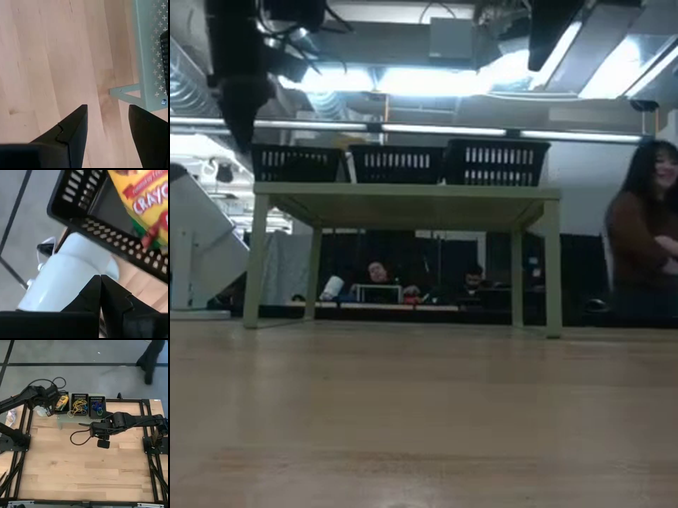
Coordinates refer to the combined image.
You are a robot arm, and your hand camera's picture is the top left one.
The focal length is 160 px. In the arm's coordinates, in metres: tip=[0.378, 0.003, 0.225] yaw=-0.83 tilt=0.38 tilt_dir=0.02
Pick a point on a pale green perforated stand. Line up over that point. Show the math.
Pale green perforated stand: pixel (148, 57)
Going straight down, the gripper lands at: (73, 85)
Error right in the picture: about 0.087 m
Error up in the picture: about 0.049 m
Picture right, in the arm's axes = (cos(yaw), sin(yaw)) = (cos(-0.83), sin(-0.83)) = (0.675, -0.738)
Picture up, in the arm's axes = (-sin(yaw), cos(yaw)) = (0.738, 0.675)
Move = error right * picture right + error up * picture up = 0.087 * (0.675, -0.738) + 0.049 * (0.738, 0.675) = (0.095, -0.031) m
Target = tip + move = (0.378, 0.003) + (0.095, -0.031) = (0.473, -0.028) m
Length of the move = sqrt(0.095^2 + (-0.031)^2) = 0.100 m
Lined up already (within 0.02 m)? 0.100 >= 0.02, so no
